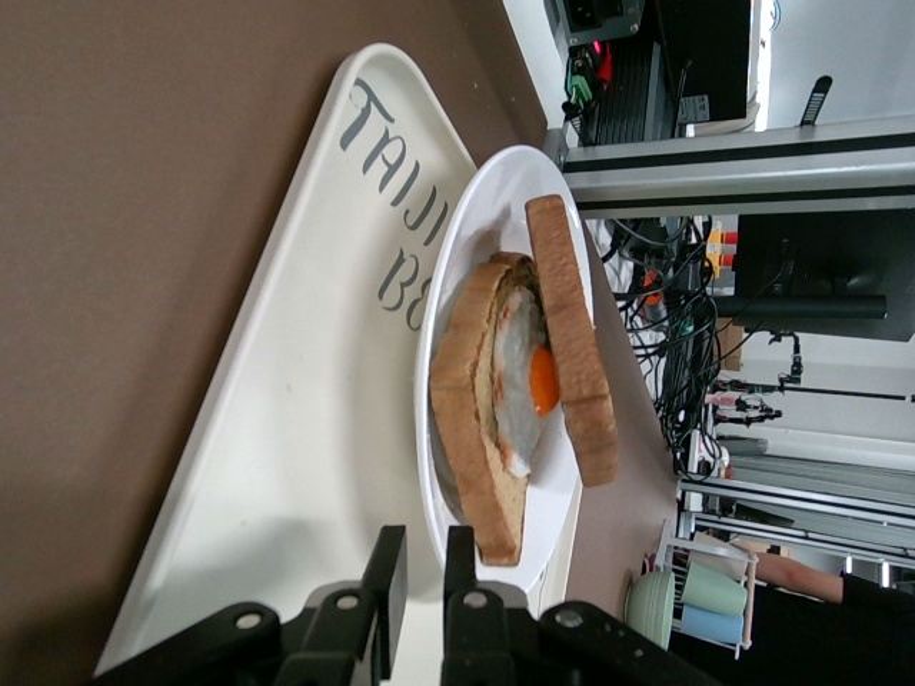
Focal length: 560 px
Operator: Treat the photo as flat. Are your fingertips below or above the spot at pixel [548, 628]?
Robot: above
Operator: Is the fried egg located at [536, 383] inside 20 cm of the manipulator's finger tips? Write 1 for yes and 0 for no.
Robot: 1
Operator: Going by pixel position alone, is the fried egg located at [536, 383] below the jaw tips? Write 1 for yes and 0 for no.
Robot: 0
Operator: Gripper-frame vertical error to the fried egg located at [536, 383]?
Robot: up by 3.8 cm
